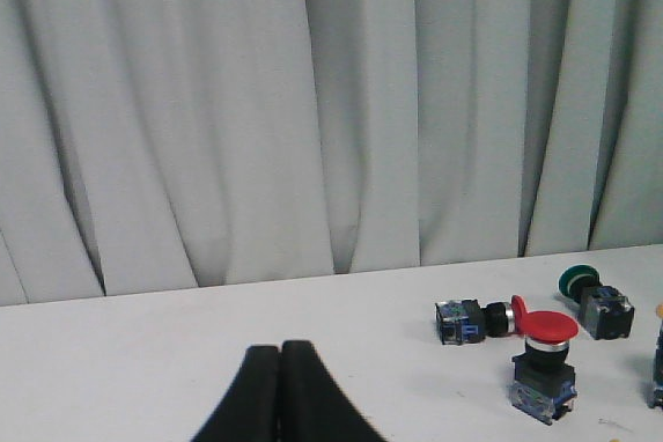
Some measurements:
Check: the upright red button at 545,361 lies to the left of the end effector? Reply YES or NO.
NO

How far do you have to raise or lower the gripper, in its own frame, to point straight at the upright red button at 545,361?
down by 13.4 centimetres

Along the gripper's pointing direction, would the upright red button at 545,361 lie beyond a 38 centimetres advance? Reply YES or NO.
NO

